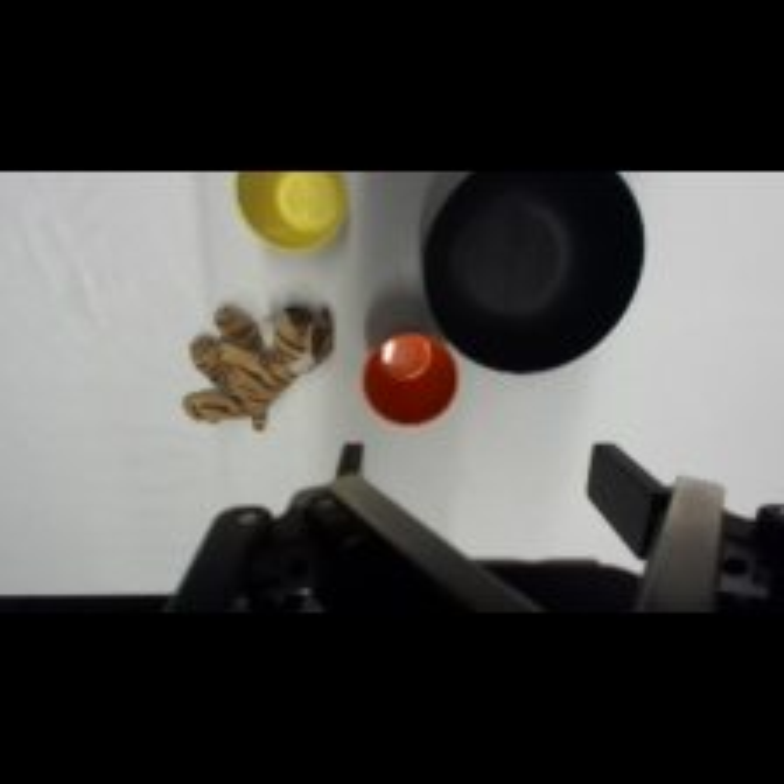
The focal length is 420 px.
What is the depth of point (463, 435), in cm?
45.5
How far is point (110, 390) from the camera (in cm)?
42.4
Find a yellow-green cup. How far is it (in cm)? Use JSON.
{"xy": [292, 204], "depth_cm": 36.9}
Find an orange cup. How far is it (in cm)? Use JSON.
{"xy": [411, 379], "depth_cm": 42.4}
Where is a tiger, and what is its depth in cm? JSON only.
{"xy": [257, 362], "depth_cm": 35.5}
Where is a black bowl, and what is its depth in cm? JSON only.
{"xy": [530, 267], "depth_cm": 39.5}
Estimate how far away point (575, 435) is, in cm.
45.9
